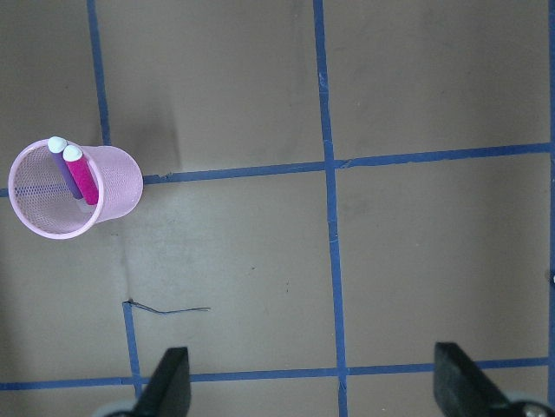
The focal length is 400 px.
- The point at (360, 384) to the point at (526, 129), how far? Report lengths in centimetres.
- 33.6 centimetres
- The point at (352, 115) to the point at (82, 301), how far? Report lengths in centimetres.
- 38.0 centimetres
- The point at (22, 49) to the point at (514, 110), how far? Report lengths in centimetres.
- 53.9 centimetres
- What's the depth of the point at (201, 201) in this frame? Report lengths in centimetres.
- 45.6 centimetres
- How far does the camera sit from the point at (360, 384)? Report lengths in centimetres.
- 47.2 centimetres
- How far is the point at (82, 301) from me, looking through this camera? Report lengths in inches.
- 18.9 inches
